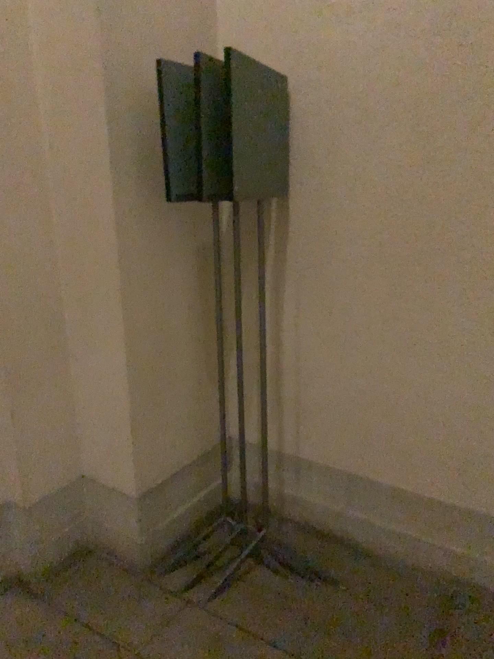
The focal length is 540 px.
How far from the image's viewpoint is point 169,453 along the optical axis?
2.18 meters

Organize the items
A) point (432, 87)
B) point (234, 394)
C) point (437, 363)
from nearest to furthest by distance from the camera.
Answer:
point (432, 87), point (437, 363), point (234, 394)

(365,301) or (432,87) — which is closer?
(432,87)

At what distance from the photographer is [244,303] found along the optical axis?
2225mm

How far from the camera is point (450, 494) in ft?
6.43

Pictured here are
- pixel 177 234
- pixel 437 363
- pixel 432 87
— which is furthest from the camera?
pixel 177 234

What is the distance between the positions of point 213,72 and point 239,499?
1.78m

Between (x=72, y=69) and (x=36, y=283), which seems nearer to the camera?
(x=72, y=69)

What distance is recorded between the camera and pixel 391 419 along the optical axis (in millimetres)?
2027

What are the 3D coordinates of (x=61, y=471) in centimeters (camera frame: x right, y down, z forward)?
(-71, 57, 210)

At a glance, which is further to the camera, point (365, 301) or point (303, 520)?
point (303, 520)

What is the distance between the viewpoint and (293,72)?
1916 millimetres

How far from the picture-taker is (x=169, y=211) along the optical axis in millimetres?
2006

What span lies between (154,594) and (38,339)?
1016 millimetres

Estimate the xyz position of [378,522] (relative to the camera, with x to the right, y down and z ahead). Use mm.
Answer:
(522, 790, 2148)

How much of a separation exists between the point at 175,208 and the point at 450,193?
948 mm

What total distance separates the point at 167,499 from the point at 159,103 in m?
1.48

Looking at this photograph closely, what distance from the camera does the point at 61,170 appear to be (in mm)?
1859

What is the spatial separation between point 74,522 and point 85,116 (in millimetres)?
1507

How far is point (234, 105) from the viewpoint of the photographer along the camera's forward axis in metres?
1.62

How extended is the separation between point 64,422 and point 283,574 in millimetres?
1012

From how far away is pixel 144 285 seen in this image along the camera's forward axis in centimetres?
190

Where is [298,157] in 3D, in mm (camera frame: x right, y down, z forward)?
(191, -601, 1983)
